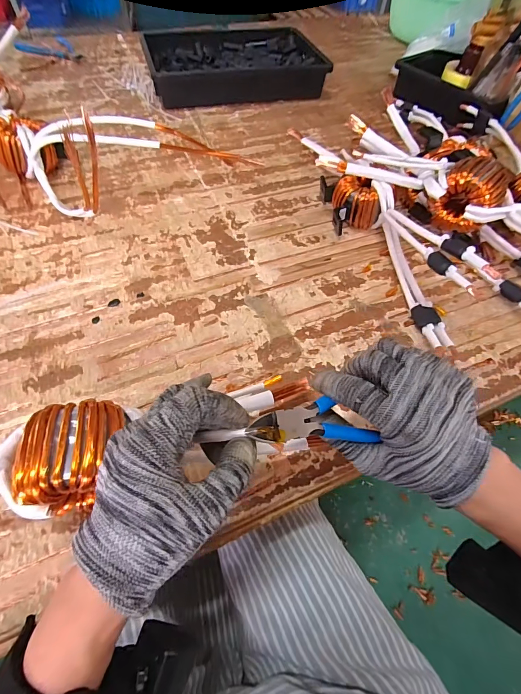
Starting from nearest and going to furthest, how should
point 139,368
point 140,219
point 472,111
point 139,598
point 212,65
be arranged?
point 139,598, point 139,368, point 140,219, point 472,111, point 212,65

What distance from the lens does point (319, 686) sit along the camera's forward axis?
30.4 centimetres

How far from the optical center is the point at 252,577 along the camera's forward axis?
36.2 cm

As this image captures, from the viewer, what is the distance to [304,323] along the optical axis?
399 millimetres

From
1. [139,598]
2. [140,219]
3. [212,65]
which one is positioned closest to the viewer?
[139,598]

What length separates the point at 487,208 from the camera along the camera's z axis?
405mm

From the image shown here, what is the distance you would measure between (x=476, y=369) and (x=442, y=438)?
0.22 m

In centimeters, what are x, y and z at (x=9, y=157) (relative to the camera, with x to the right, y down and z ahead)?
(-36.3, -27.4, 49.1)

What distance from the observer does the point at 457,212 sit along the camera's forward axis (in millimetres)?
440

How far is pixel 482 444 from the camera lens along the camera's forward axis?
0.743ft

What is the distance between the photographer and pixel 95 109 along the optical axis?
0.67 m

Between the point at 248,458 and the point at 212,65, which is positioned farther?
the point at 212,65

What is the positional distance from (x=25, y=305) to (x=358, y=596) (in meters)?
0.48

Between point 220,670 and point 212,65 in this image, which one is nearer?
point 220,670

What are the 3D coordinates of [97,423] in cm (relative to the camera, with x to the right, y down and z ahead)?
(-10.9, 5.1, 22.7)

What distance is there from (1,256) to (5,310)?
95 mm

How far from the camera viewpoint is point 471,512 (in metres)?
0.23

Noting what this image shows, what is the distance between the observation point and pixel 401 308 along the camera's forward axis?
0.42 m

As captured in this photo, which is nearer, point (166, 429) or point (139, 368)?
point (166, 429)

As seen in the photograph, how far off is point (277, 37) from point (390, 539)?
131.0 cm

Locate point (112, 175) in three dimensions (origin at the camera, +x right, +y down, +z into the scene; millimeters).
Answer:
(-237, -274, 544)

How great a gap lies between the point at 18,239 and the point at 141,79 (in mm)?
540

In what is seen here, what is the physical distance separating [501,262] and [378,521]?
0.76m
